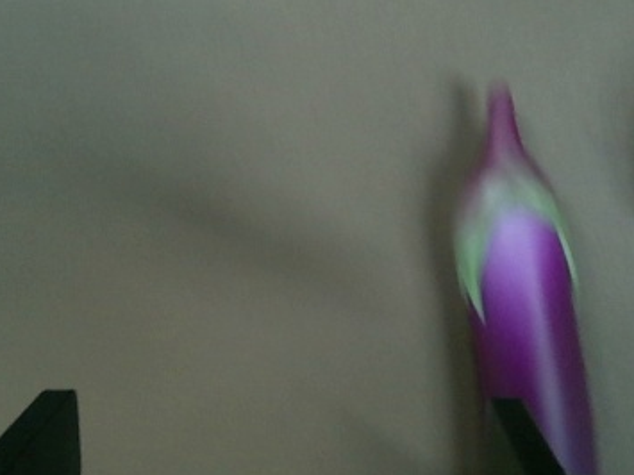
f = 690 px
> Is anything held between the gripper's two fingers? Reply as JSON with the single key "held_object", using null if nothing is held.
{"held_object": null}
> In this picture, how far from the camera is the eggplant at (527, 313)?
About 22.1 cm from the camera.
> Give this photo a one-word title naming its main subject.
Eggplant
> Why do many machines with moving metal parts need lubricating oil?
Oil reduces friction between the parts, so they wear less and stay cooler.
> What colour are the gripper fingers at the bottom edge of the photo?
Black or very dark
